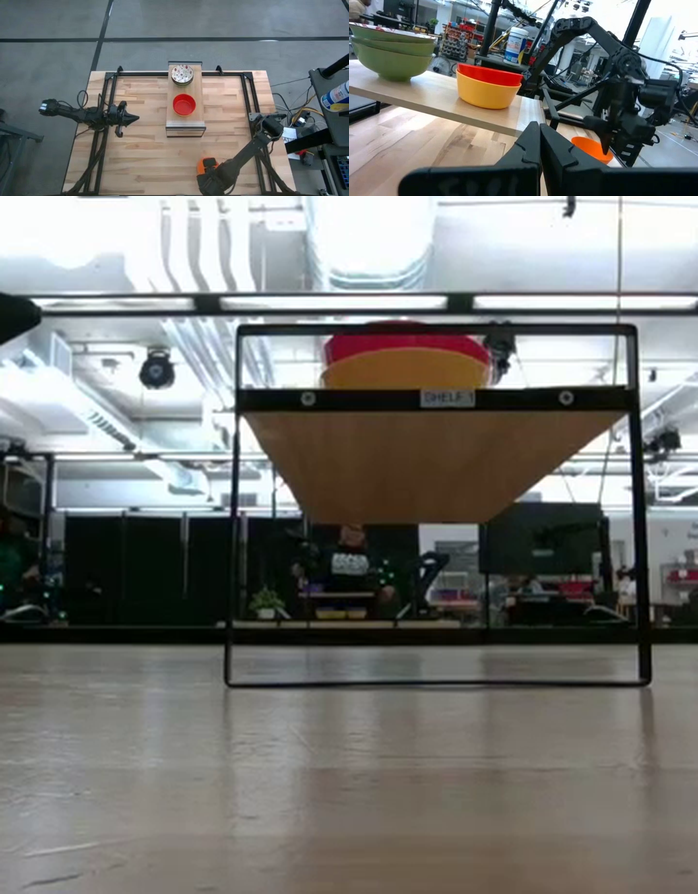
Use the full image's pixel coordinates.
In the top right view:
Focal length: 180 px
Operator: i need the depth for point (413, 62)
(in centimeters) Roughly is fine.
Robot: That's 30 centimeters.
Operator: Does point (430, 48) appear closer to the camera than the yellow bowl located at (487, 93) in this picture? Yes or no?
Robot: no
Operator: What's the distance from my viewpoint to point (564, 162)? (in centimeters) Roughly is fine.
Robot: Approximately 6 centimeters.
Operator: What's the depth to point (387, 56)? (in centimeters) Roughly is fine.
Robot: Close to 27 centimeters.
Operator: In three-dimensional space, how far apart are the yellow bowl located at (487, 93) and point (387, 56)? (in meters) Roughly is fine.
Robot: That's roughly 0.17 meters.
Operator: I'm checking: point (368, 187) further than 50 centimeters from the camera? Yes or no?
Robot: no
